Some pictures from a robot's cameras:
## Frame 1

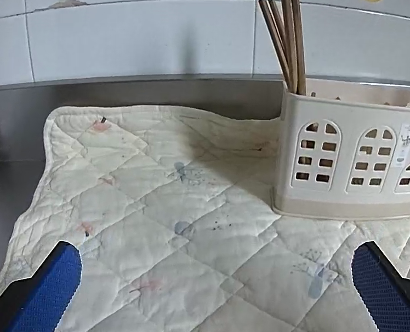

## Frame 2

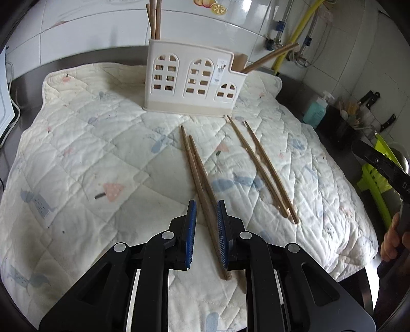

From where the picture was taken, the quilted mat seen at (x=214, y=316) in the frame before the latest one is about 10.3 inches away.
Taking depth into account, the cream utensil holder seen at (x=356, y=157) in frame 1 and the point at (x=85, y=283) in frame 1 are 11.6 inches apart.
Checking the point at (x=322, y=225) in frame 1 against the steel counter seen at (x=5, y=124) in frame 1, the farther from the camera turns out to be the steel counter seen at (x=5, y=124) in frame 1.
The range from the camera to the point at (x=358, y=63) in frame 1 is 18.4 inches.
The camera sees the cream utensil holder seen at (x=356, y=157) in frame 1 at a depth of 12.8 inches.
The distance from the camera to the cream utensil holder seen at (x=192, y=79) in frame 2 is 10.0 inches.
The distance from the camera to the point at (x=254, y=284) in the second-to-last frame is 11.5 inches.
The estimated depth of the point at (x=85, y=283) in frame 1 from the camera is 11.3 inches.
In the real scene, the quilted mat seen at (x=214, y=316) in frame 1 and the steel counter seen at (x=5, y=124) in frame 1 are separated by 17.1 inches, point to point.
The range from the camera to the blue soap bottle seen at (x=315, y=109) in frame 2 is 18.0 inches.
